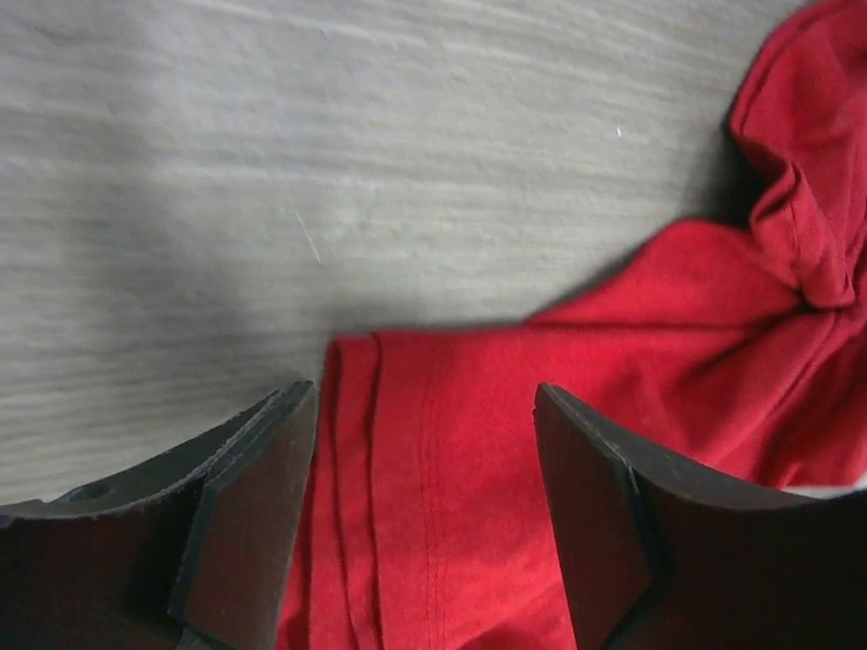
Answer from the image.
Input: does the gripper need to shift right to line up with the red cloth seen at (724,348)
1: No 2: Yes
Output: 2
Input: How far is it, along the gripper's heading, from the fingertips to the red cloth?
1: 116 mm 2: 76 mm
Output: 2
